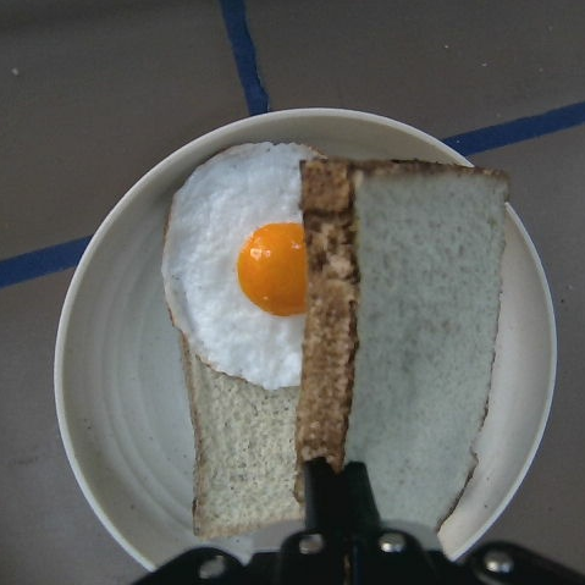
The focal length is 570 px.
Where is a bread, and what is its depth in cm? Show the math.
Location: (404, 236)
Edge pixels: (383, 516), (406, 161)
Size in the image = sqrt((406 - 383)**2 + (516 - 161)**2) = 356 px
Physical size ~ 9.9 cm
Depth = focal length * physical size / size in the image = 570 * 9.9 / 356 = 15.9 cm
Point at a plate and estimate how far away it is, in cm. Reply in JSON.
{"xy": [122, 408], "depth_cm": 21.5}
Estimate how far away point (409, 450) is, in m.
0.17
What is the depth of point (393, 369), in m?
0.15
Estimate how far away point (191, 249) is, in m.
0.20
